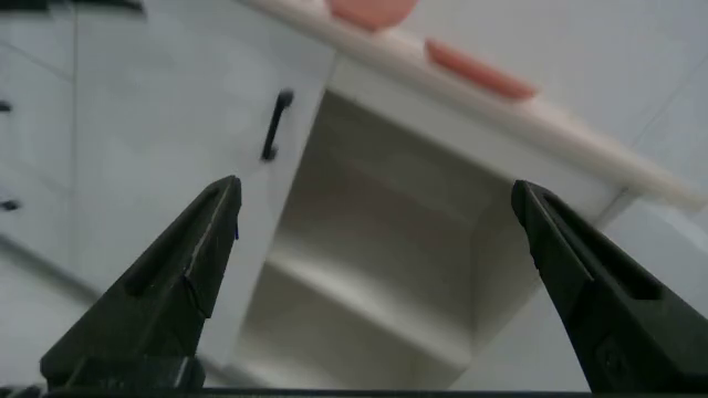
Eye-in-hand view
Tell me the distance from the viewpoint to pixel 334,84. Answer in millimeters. Around 454 millimeters.
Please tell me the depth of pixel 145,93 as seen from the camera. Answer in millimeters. 547 millimeters, roughly.
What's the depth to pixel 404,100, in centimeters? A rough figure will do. Estimated at 44 centimeters.
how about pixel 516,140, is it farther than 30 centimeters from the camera yep
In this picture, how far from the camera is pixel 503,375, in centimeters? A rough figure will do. I'd estimate 49 centimeters.
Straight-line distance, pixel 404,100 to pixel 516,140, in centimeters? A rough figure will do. It comes to 14 centimeters.
